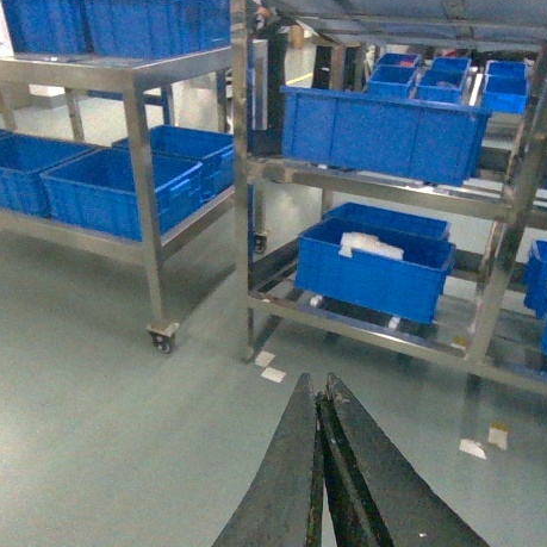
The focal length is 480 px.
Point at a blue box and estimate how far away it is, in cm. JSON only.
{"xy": [404, 287], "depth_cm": 131.8}
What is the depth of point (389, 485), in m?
0.07
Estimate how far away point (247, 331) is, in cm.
149.3
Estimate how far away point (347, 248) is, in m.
1.35
